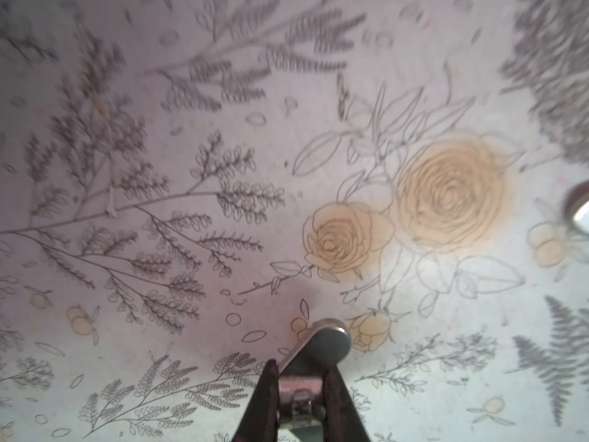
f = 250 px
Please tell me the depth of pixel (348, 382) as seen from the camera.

Somewhere near 105 millimeters.

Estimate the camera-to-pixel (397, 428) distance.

Its depth is about 107 millimeters.

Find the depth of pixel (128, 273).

Depth: 104 millimeters.

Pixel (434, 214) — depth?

It's 87 millimeters away.

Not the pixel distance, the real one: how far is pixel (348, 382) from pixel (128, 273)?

102 millimeters or so.

